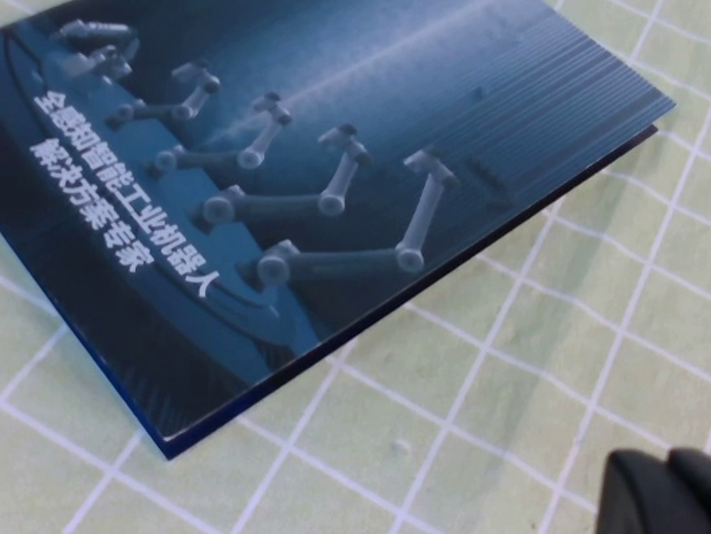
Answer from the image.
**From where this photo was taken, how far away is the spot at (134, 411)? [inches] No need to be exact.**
12

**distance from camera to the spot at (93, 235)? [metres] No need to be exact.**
0.32

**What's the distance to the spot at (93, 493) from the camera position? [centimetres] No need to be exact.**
28

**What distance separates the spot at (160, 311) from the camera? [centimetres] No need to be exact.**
31

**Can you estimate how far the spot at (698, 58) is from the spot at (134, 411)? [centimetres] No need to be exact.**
35

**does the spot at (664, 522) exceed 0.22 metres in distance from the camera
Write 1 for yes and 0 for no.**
0

